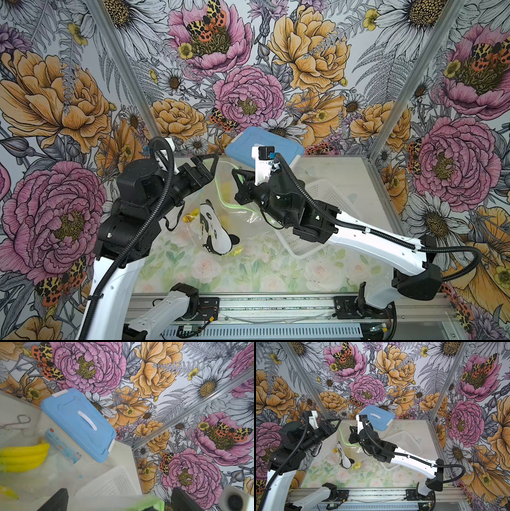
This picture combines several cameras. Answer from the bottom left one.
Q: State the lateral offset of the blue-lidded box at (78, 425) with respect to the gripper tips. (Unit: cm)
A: 18.0 cm left
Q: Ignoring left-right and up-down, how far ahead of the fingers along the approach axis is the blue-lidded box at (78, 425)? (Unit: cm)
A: 38.7 cm
